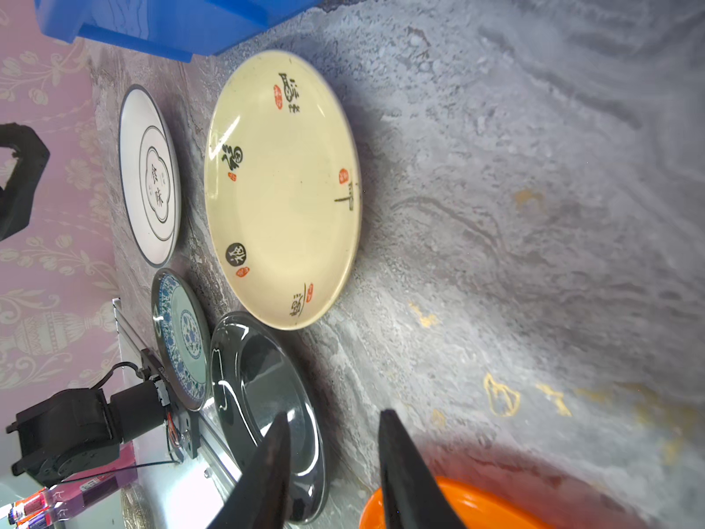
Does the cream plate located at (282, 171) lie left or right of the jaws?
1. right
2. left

2.

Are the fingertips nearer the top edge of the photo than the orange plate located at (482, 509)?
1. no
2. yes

2.

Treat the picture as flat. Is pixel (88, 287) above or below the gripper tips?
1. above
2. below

1.

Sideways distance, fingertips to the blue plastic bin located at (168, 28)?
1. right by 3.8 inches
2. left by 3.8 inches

2.

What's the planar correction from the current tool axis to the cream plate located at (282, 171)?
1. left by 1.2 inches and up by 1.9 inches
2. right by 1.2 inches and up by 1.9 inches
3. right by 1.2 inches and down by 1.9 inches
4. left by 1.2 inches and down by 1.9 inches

1.

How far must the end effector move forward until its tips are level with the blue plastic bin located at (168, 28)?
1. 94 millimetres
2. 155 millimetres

2.

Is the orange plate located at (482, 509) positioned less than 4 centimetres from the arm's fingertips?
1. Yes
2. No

2.

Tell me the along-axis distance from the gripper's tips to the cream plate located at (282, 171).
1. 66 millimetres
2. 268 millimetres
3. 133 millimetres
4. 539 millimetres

3.

